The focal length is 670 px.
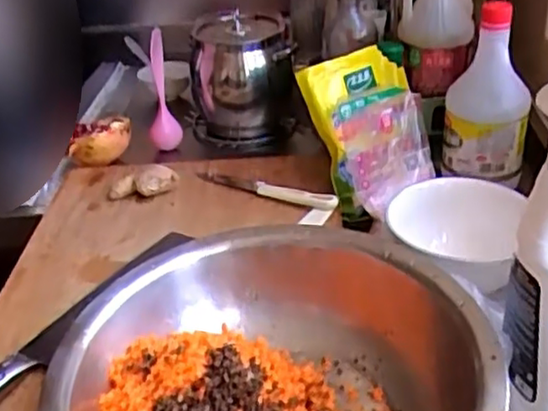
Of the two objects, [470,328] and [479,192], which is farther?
[479,192]

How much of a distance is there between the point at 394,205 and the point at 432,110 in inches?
7.17

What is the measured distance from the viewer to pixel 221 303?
58.0 centimetres

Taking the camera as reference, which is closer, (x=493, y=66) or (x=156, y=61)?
(x=493, y=66)

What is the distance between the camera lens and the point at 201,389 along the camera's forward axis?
0.475 m

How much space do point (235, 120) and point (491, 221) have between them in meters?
0.390

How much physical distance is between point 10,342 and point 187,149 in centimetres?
43.4

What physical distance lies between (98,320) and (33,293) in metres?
0.185

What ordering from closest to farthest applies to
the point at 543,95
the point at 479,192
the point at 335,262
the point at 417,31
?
the point at 543,95, the point at 335,262, the point at 479,192, the point at 417,31

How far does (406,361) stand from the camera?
1.714 ft

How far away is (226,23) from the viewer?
3.100 ft

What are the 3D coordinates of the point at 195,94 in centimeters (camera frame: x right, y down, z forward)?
(-11.7, -16.6, 99.4)

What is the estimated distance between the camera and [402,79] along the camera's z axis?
77.1 centimetres

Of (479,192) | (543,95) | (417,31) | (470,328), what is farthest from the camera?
(417,31)

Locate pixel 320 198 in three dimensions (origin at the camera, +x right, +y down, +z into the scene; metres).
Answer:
(0.052, -0.008, 0.746)

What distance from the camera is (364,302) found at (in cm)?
55.3

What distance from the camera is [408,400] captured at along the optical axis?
0.514 m

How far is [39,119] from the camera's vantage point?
35.62 inches

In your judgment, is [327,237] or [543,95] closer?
[543,95]

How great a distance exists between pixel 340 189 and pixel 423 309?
26.5 cm

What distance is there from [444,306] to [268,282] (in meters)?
0.151

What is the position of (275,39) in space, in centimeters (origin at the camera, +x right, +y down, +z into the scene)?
(0.2, -21.9, 88.1)

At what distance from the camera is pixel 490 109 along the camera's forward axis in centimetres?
71.9
